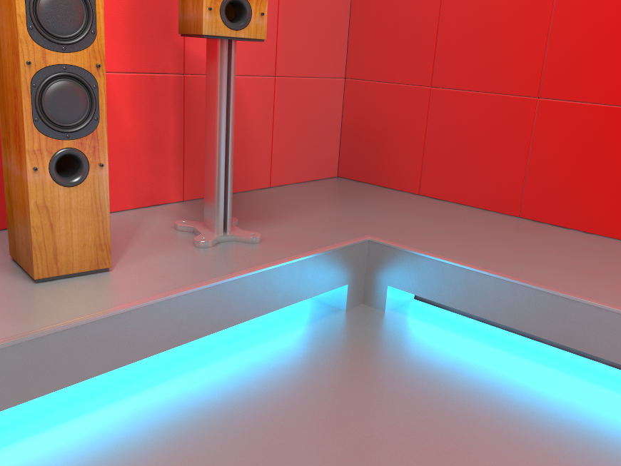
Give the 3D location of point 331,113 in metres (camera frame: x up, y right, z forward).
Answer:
(0.60, 0.11, 3.16)

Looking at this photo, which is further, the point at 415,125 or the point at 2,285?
the point at 415,125

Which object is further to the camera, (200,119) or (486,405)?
(200,119)

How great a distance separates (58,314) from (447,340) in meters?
1.19

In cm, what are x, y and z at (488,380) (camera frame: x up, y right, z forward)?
(-42, 51, 181)

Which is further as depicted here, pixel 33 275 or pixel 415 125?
pixel 415 125

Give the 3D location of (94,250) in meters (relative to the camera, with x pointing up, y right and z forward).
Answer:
(-0.05, -0.58, 1.71)

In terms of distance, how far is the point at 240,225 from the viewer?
2291 mm

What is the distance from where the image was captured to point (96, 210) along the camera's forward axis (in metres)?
1.68

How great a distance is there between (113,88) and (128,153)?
24 centimetres

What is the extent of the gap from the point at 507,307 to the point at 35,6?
1516mm

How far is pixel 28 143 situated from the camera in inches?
60.5

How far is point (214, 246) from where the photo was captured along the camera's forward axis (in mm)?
2035

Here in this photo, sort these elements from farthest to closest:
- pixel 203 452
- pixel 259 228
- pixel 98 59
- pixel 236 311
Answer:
pixel 259 228 → pixel 236 311 → pixel 98 59 → pixel 203 452

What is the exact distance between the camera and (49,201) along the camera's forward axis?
1602mm

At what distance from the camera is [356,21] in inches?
121

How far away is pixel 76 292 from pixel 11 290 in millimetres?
155

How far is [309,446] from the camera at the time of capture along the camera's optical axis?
145cm

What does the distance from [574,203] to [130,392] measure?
1.85 metres

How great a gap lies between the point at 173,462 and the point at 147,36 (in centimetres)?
154

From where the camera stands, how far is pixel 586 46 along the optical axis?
2.41 m

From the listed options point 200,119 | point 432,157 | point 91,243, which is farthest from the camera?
point 432,157

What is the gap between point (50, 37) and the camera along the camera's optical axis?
59.3 inches
